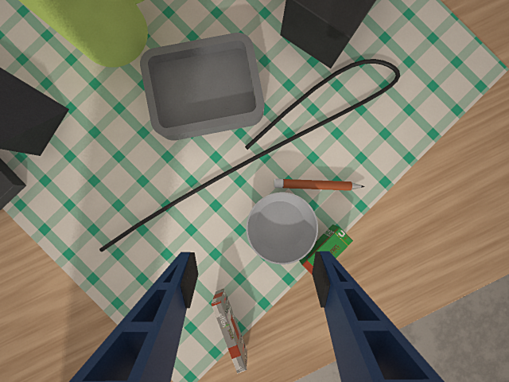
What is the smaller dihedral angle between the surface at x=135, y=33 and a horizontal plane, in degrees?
90
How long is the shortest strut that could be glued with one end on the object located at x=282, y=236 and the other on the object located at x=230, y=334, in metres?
0.052
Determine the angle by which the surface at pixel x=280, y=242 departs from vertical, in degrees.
90
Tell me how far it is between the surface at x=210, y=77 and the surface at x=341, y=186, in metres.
0.171
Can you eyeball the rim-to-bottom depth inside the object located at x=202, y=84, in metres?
0.012
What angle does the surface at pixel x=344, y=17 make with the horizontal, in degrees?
0
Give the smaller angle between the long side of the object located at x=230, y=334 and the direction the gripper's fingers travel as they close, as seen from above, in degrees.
70
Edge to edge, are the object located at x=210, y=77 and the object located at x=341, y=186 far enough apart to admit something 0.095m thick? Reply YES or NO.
NO.
